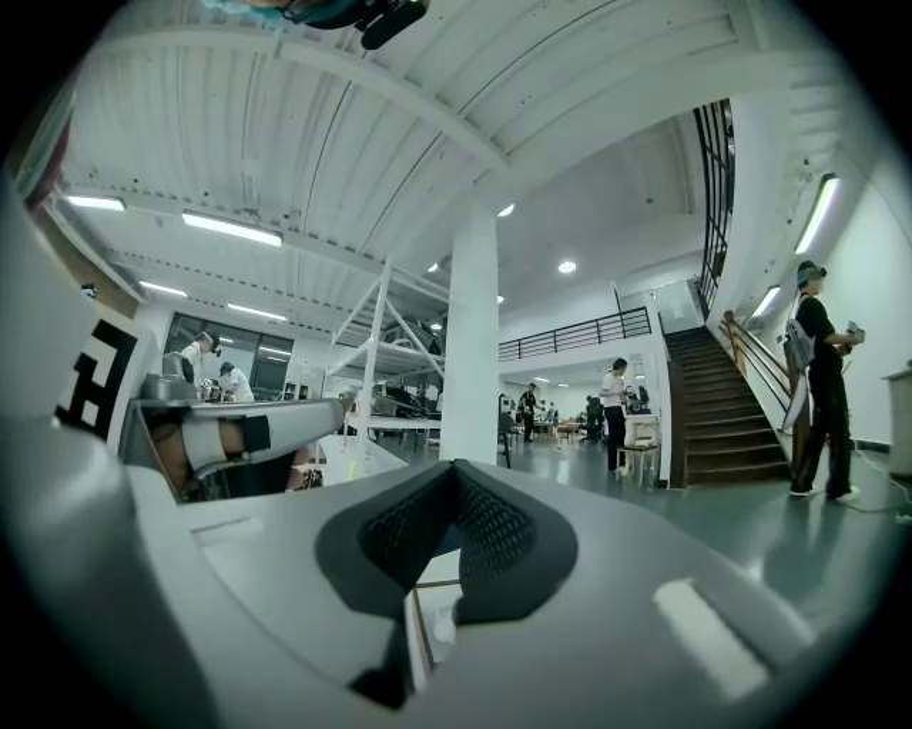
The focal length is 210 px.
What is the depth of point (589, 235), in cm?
470.7
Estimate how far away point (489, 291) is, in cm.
137.7
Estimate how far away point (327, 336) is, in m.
5.301
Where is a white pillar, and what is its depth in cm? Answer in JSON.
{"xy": [470, 341], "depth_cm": 122.6}
